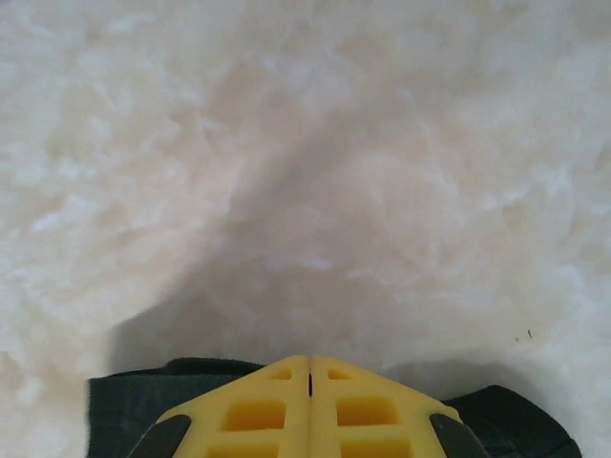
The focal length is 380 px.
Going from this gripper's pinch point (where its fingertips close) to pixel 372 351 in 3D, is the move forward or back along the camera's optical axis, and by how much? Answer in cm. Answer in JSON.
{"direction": "forward", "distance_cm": 8.8}

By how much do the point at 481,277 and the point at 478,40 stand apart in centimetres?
11.4

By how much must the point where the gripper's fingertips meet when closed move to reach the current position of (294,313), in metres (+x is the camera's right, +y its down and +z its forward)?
(-0.006, 0.005, 0.094)

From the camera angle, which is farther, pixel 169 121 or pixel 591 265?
pixel 169 121

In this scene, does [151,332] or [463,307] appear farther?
[151,332]

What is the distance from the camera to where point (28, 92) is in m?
0.213

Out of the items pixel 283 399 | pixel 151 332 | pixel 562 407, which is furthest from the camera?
pixel 151 332

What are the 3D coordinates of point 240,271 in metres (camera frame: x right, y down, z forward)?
(-0.033, 0.020, 0.192)

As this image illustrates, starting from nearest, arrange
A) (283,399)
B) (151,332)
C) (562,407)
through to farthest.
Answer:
(283,399), (562,407), (151,332)

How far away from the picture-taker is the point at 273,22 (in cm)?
19.4

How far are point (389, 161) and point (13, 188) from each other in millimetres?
210

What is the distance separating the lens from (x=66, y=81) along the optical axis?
0.689 feet

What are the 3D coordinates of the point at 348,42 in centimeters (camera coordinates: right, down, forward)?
(2.2, -9.6, 18.8)

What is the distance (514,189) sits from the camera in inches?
6.89

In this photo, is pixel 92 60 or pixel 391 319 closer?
pixel 391 319

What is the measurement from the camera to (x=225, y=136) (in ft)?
0.642

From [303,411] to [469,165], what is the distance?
0.152 meters

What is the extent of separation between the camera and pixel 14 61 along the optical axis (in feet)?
0.706

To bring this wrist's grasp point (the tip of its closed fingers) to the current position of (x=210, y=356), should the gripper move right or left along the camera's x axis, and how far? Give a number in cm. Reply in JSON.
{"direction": "left", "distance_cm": 5.0}

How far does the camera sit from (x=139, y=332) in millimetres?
199

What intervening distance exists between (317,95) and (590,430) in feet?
0.659

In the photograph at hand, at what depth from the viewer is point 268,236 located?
0.625 feet

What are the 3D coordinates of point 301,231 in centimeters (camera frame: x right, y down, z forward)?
(-0.2, -0.1, 18.8)

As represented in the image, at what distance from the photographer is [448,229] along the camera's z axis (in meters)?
0.179

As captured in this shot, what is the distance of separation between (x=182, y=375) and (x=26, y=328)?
102mm

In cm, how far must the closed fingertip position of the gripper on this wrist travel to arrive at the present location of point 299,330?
9.4

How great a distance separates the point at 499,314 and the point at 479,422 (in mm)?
48
